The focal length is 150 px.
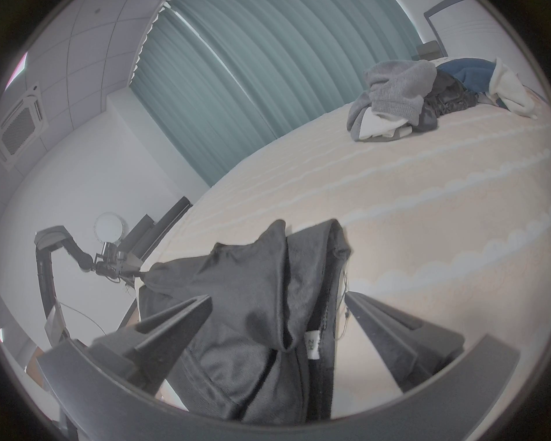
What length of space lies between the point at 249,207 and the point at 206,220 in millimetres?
267

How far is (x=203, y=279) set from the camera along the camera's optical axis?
0.195 m

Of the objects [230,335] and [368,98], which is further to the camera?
[368,98]

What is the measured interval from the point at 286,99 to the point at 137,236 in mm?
2532

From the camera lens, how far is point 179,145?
6.713 feet

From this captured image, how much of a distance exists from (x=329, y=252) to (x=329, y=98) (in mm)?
1470

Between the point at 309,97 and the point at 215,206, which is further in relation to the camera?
the point at 309,97

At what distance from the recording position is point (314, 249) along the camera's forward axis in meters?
0.128

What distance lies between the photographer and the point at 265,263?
14.9 cm

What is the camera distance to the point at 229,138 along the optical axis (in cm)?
167.4

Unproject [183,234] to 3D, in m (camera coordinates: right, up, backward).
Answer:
(-0.423, -0.063, -0.620)

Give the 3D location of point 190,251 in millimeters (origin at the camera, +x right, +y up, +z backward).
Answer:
(-240, -87, -387)

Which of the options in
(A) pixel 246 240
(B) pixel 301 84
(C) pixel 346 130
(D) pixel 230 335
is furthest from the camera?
(B) pixel 301 84

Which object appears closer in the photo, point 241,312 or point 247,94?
point 241,312

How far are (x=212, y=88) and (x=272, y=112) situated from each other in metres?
0.769

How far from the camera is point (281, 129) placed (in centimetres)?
140.2

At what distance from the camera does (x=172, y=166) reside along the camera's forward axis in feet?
6.799

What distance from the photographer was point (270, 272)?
0.432ft

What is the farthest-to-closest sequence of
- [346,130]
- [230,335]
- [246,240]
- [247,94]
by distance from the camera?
[247,94] > [346,130] > [246,240] > [230,335]

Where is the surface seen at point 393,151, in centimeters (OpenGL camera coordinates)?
(18.0, 10.5, -18.1)

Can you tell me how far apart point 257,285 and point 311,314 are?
5.3 centimetres

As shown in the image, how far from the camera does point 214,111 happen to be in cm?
145.3

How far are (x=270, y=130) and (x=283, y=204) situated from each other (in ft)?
4.930
